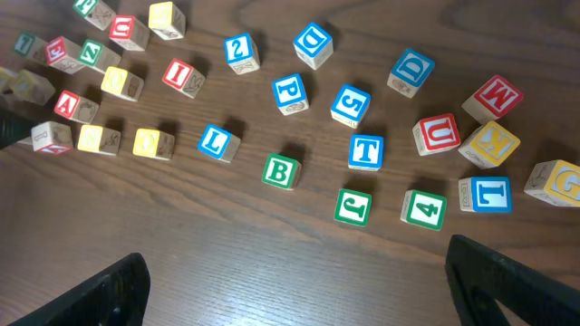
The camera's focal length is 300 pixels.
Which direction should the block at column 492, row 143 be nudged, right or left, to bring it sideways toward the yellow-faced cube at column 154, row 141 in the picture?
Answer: left
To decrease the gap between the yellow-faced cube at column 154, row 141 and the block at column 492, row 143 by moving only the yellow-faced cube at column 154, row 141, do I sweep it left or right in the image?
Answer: right
